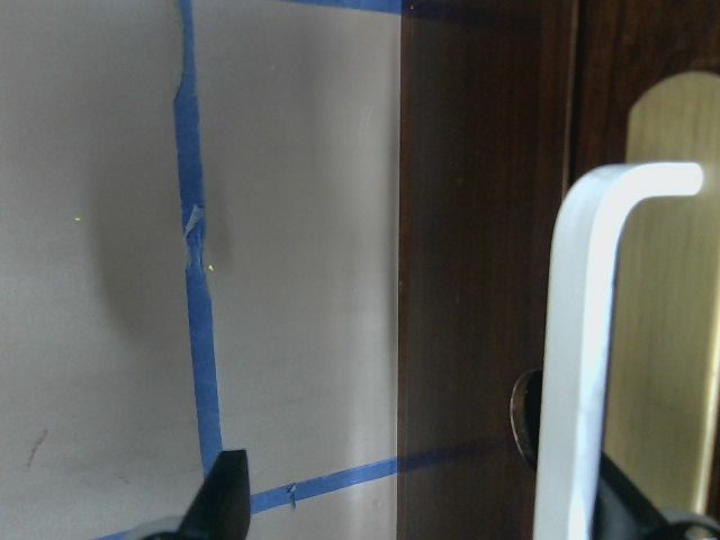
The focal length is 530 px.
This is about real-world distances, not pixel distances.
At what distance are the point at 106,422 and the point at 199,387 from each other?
0.042 meters

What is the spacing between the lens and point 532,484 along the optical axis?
0.189 m

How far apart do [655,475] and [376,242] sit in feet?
0.557

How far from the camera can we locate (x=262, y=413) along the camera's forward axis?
0.266 meters

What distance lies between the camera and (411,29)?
0.246 metres

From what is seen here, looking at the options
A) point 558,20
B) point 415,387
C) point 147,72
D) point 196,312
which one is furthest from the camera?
point 415,387

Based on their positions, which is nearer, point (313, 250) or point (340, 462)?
point (313, 250)

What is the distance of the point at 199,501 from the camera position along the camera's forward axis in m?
0.116

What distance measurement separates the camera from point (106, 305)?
0.745 ft

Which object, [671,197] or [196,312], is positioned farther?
[196,312]

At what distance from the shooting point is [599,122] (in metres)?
0.151

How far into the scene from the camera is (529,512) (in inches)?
7.54

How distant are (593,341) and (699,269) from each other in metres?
0.031

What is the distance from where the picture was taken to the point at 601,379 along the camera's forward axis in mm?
116

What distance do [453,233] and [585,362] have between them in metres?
0.118

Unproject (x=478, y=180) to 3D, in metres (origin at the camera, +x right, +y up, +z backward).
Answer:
(0.043, 0.035, -0.207)

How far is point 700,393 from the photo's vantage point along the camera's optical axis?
12.1 cm

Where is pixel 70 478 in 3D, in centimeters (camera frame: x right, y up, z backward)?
(-13.4, -9.4, -23.5)

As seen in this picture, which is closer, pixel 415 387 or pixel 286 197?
pixel 286 197

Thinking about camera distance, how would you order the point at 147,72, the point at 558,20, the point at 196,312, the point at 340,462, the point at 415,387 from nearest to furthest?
the point at 558,20
the point at 147,72
the point at 196,312
the point at 415,387
the point at 340,462

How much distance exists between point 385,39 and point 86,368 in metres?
0.203

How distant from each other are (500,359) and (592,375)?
8.9 cm

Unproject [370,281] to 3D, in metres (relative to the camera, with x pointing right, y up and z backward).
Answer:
(0.001, -0.007, -0.276)
